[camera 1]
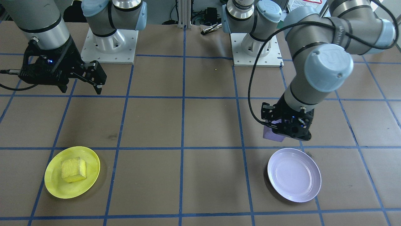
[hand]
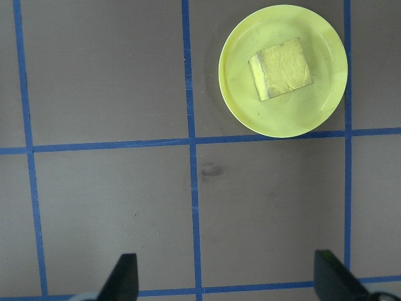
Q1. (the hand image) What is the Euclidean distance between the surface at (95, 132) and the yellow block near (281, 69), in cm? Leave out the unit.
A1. 27.9

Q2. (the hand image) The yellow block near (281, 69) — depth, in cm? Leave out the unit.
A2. 37.1

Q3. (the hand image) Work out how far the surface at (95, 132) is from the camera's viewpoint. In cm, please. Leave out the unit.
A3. 43.4

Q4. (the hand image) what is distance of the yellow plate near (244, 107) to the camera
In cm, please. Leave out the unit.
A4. 43.2

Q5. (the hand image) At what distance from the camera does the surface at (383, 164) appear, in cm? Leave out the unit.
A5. 44.8

